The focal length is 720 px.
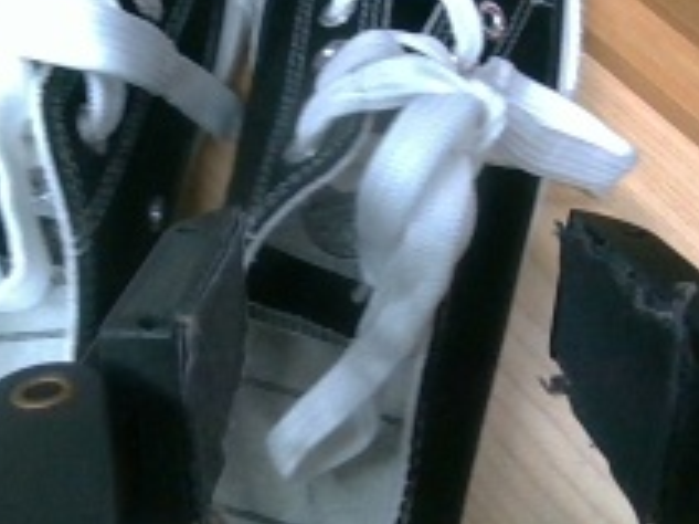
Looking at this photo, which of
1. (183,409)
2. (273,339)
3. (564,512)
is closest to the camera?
(183,409)

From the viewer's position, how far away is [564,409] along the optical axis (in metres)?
0.201

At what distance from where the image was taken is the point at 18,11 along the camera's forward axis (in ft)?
0.398

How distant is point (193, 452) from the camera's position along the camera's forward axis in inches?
3.06

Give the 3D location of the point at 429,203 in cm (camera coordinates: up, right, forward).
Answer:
(0.9, 1.3, 11.5)

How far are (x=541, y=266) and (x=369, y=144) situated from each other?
0.100m

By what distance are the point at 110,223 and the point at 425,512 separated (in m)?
0.085

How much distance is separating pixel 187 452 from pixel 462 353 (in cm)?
8.5

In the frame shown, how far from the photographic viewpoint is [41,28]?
12.0 centimetres

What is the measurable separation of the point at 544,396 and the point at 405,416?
2.86 inches

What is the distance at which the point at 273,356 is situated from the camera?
0.173 m

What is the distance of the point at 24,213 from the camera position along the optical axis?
0.145 m

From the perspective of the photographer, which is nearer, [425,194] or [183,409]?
[183,409]

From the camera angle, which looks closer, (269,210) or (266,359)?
(269,210)

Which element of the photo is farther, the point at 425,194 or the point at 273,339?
the point at 273,339

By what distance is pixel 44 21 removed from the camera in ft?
0.395

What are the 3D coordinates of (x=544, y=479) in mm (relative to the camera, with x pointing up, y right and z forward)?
(-58, 52, 196)

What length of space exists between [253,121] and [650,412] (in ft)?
0.366

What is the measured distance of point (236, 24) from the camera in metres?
0.195

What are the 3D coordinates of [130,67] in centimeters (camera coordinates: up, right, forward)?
(3.5, -4.0, 12.8)

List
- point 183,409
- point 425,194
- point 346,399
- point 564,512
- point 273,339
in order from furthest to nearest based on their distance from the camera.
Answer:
point 564,512
point 273,339
point 346,399
point 425,194
point 183,409

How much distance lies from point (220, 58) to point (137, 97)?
0.157 ft

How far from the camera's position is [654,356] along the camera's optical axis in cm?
8.0
